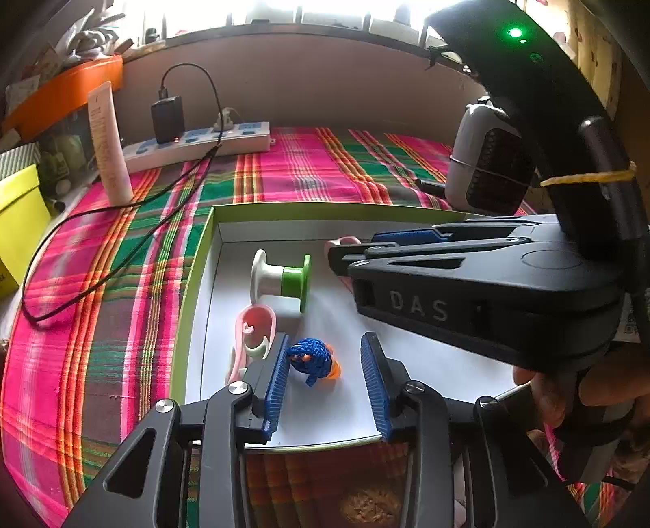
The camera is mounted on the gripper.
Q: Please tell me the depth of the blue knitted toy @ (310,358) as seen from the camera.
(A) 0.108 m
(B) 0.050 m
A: (A) 0.108 m
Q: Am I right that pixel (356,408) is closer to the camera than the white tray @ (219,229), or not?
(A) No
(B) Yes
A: (B) Yes
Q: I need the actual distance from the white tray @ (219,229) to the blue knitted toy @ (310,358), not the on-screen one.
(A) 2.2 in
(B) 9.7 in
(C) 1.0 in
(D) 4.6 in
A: (D) 4.6 in
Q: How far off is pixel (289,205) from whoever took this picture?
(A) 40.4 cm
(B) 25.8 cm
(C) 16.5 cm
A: (C) 16.5 cm
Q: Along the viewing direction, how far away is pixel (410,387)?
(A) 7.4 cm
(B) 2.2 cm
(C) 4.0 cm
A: (A) 7.4 cm
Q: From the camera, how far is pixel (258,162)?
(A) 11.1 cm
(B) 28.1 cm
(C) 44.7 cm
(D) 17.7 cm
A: (B) 28.1 cm
